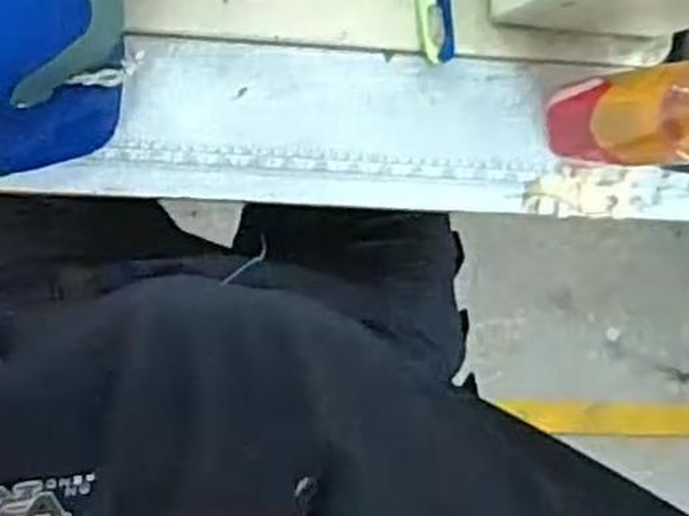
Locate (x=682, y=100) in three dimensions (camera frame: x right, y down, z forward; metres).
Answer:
(0.207, -0.098, 0.619)

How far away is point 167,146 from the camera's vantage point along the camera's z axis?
26.09 inches

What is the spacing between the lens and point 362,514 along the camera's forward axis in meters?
0.435

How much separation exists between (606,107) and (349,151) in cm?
18.0

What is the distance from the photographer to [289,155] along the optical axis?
690mm

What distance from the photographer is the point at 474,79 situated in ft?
2.371

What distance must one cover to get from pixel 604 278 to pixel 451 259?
84.7 cm

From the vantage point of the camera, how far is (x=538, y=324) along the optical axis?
1.643 m

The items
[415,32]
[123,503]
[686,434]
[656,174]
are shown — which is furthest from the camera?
[686,434]

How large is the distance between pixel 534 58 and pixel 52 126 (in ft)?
1.229

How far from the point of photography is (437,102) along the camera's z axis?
71.9 cm

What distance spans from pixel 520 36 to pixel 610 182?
0.456 ft

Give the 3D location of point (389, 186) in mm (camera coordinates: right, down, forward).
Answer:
(31, -56, 724)

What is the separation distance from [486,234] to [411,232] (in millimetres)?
814

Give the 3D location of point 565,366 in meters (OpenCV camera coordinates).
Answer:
(0.368, 0.187, 1.645)

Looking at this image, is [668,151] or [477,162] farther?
[477,162]

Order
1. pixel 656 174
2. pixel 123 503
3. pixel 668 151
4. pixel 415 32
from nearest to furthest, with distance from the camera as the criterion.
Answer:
1. pixel 123 503
2. pixel 668 151
3. pixel 415 32
4. pixel 656 174

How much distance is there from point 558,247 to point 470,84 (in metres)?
0.947

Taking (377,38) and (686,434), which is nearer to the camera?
(377,38)

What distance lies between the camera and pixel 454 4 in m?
0.718

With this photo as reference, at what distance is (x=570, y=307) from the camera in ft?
5.376

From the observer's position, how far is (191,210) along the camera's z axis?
144.1 cm
